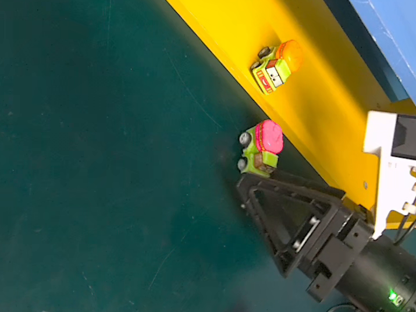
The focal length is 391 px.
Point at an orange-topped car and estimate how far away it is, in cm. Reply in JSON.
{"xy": [276, 66], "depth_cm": 36.5}
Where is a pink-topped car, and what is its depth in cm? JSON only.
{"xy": [261, 147], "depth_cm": 34.5}
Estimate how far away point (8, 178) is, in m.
0.24
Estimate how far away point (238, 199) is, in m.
0.36
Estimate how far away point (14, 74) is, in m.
0.25
